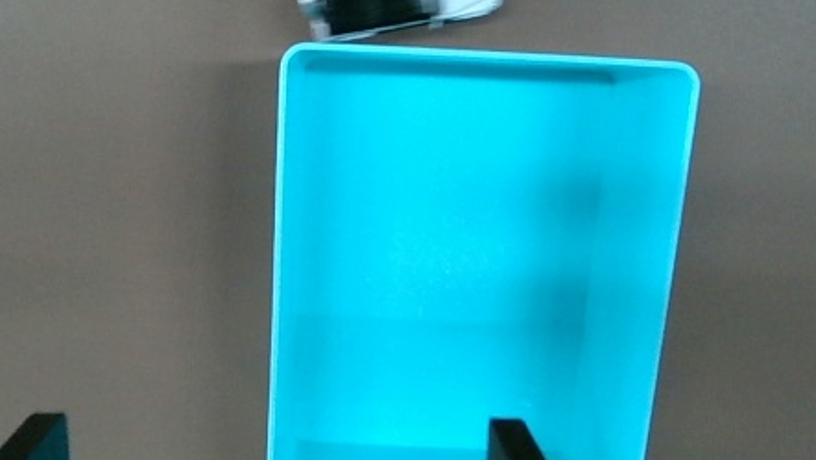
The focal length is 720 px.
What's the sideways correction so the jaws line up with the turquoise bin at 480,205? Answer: 12.1 centimetres to the right
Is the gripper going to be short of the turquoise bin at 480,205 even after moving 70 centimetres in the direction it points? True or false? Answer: false
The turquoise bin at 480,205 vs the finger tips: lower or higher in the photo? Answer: higher
